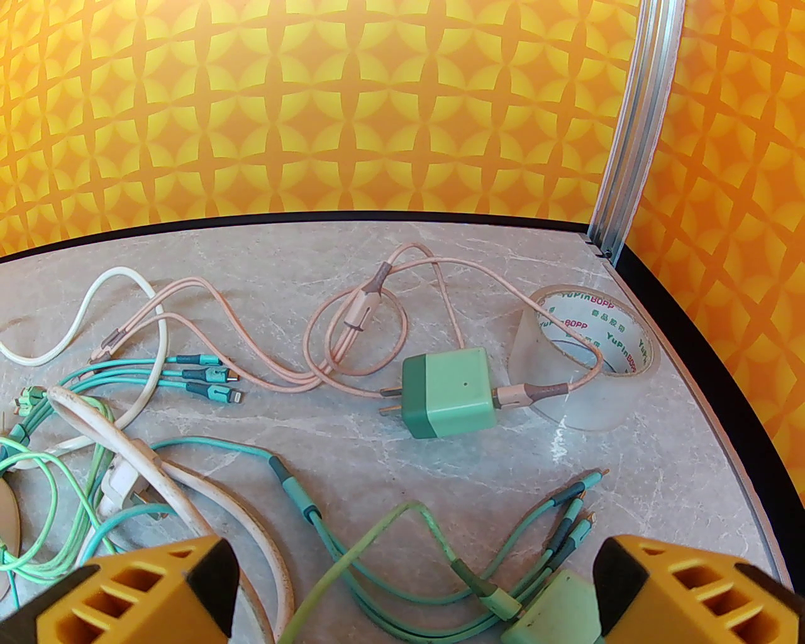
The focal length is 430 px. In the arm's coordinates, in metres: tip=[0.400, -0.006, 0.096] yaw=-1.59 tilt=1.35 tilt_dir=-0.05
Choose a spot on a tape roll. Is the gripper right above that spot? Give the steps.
Tape roll: pixel (546, 356)
Going straight down, the gripper lands at: (386, 621)
Offset right in the image: about 0.083 m
Offset up in the image: about 0.128 m
Image right, in the arm's axes = (cos(yaw), sin(yaw)) = (cos(-1.59), sin(-1.59)) = (-0.019, -1.000)
Image up, in the arm's axes = (-sin(yaw), cos(yaw)) = (1.000, -0.019)
Move = offset right * image right + offset up * image up = 0.083 * (-0.019, -1.000) + 0.128 * (1.000, -0.019) = (0.126, -0.085) m
New position = tip + move = (0.400, -0.006) + (0.126, -0.085) = (0.526, -0.091) m
Length of the move = sqrt(0.126^2 + (-0.085)^2) = 0.152 m
Lined up (within 0.02 m)? 0.152 >= 0.02, so no
